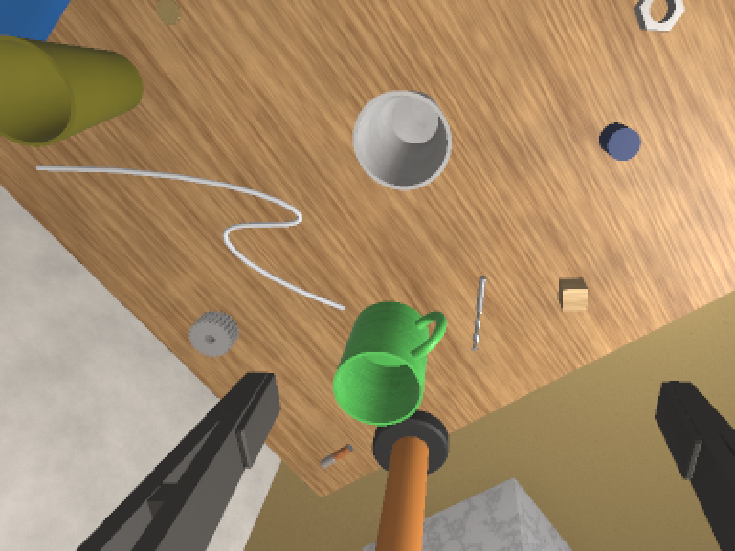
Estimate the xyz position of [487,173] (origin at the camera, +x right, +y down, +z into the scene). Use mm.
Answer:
(115, -99, 467)

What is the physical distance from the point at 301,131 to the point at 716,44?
37.6cm

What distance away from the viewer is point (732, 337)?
114.2 cm

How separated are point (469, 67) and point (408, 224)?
158 millimetres

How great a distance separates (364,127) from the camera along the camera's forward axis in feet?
1.234

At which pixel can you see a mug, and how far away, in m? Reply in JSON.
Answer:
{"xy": [385, 377], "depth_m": 0.557}

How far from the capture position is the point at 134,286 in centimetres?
58.6

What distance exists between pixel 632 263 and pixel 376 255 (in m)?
0.263

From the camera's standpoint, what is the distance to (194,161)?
51.4cm

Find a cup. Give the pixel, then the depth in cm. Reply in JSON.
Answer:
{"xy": [402, 140], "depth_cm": 46.4}

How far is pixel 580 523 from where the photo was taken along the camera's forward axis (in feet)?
4.857

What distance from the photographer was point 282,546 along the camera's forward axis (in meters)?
1.696

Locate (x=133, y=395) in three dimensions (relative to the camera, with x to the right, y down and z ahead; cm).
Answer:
(-29.1, 15.0, 72.4)

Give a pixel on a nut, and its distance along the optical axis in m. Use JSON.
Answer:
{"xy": [672, 8], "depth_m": 0.370}

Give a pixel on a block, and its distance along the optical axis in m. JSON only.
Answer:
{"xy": [573, 293], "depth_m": 0.478}

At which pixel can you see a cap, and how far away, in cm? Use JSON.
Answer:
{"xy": [619, 142], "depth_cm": 40.4}

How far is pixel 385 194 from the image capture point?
0.494 metres

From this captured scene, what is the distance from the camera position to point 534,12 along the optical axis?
15.81 inches
